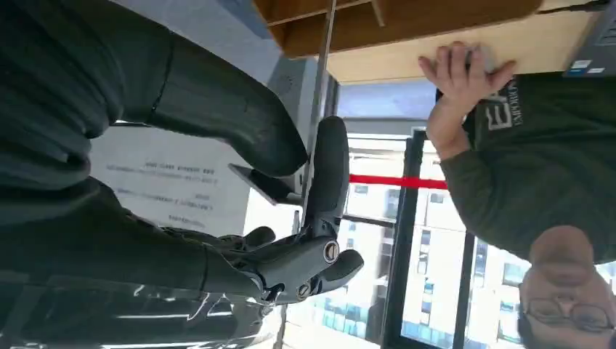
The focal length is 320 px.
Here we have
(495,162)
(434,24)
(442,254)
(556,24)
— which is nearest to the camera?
(434,24)

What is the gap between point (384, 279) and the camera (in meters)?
3.391

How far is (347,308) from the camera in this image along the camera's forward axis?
349.3 cm

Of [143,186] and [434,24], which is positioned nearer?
[434,24]

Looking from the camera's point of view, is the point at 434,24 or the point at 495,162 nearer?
the point at 434,24

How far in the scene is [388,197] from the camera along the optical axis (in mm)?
3532

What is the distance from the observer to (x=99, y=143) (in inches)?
160.75

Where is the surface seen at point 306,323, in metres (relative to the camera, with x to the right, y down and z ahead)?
(-0.026, 1.703, 3.639)

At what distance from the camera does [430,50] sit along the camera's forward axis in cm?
49.1

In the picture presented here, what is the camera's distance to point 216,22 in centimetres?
194.1

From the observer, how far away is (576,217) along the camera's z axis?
57.1 cm

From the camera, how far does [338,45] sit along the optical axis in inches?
10.18

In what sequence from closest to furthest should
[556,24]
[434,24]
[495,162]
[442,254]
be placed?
[434,24]
[556,24]
[495,162]
[442,254]

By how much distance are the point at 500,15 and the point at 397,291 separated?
3378mm

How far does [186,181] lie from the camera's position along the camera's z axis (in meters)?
3.502

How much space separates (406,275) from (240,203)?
1871 millimetres

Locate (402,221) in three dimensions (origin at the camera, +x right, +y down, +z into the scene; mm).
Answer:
(980, 469, 3289)

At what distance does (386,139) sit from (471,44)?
10.637 ft

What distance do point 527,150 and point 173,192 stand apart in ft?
11.585

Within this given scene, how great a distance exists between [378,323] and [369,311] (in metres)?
0.147

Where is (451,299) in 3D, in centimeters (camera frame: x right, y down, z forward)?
(142.0, 122.4, 309.9)

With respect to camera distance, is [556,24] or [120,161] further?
[120,161]

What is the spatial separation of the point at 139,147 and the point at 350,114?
2565mm
